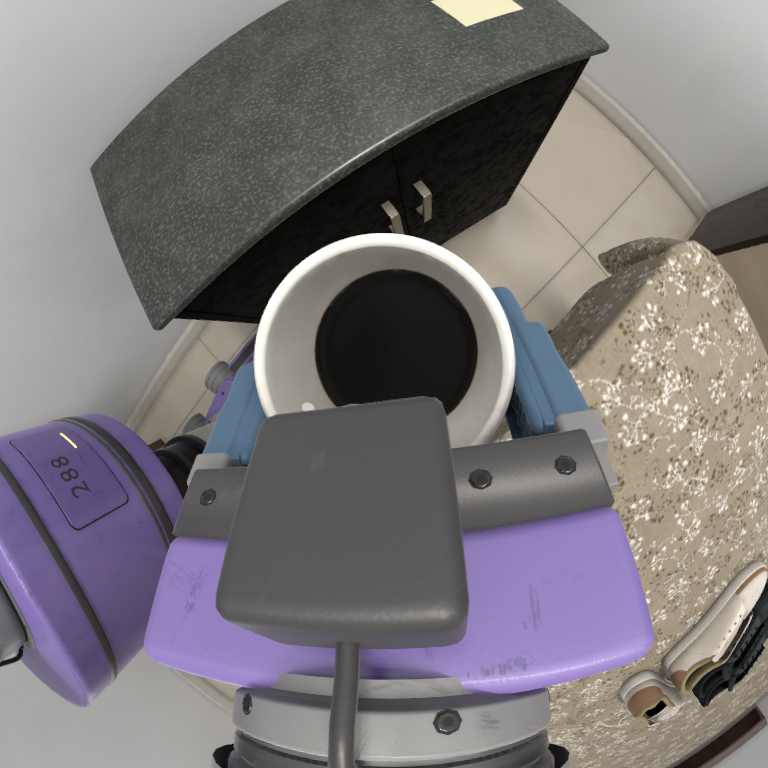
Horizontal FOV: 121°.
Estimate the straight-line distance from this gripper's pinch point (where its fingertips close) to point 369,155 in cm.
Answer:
29.1

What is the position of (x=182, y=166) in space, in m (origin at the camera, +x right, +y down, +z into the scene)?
(-0.261, -0.282, 0.361)

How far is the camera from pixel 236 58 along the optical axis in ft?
1.092

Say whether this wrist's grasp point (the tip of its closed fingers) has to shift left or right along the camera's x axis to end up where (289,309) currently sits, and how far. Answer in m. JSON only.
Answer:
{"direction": "left", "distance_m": 0.034}

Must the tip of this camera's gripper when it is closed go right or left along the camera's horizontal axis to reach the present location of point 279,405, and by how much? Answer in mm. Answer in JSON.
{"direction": "left", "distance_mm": 37}

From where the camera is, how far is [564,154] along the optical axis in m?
1.009

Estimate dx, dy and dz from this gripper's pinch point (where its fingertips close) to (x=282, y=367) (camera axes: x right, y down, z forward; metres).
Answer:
(-0.038, 0.018, -0.033)

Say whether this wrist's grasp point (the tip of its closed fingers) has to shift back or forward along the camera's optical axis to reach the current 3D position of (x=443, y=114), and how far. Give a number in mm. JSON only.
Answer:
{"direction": "forward", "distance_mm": 170}

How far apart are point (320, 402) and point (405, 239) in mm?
78

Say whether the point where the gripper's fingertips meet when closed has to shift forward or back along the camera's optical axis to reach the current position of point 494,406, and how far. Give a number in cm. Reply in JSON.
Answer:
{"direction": "back", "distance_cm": 5.3}

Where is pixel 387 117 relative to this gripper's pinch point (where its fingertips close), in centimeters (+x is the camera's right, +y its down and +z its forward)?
(0.1, -27.2, 17.1)

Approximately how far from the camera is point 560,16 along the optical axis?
272 millimetres

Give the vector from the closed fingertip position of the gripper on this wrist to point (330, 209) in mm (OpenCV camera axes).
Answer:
(-74, -208, 285)

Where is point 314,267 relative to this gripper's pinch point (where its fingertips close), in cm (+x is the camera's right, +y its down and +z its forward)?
(-2.3, -1.0, -5.5)

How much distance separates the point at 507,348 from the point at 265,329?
72 mm

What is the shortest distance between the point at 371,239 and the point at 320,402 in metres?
0.074

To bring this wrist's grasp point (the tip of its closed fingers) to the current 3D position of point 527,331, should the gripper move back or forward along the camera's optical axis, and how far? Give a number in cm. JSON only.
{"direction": "back", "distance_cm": 4.3}

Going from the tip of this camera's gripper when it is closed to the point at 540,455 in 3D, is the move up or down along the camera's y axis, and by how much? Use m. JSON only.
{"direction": "down", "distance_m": 0.038}

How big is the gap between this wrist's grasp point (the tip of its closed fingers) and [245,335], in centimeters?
118.9

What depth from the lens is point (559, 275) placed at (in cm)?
107.3
